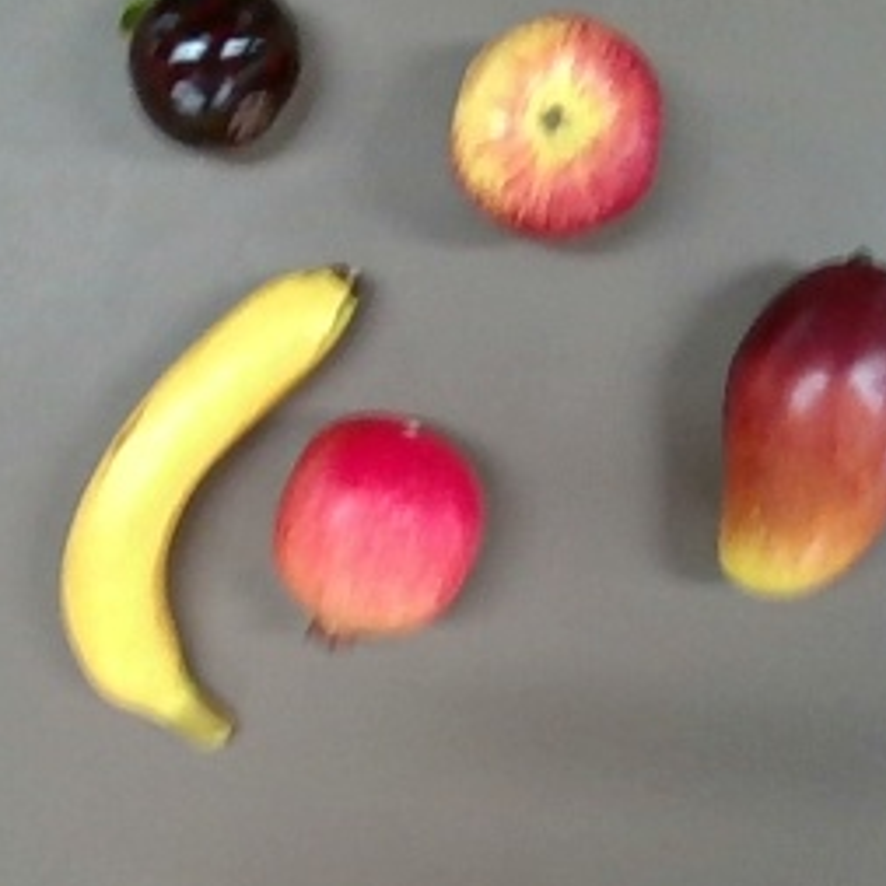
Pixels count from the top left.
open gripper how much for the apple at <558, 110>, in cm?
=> 6.8 centimeters
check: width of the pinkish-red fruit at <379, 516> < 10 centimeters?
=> yes
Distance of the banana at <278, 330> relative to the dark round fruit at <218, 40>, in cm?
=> 9.9 centimeters
